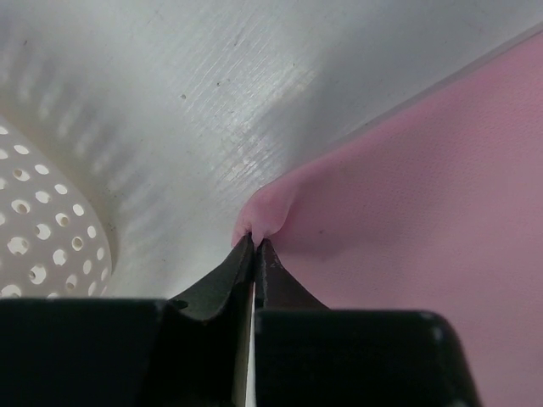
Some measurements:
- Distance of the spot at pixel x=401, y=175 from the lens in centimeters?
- 13.3 cm
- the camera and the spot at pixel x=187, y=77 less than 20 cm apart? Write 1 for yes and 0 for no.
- 1
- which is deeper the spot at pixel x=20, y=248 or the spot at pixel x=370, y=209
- the spot at pixel x=370, y=209
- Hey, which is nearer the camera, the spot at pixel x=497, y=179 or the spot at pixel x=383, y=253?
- the spot at pixel x=497, y=179
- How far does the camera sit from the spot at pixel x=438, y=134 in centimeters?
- 12.4 cm
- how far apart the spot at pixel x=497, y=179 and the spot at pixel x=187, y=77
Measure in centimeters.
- 12.9 cm
